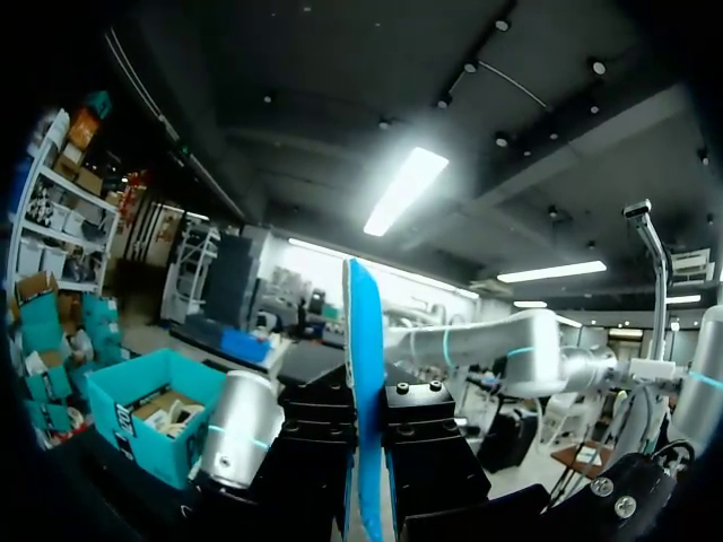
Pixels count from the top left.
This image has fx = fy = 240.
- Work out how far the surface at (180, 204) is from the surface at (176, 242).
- ~0.75m
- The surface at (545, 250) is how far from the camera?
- ~3.04m
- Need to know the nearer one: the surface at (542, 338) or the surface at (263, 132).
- The surface at (542, 338)
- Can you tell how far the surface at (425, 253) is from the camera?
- ~4.75m
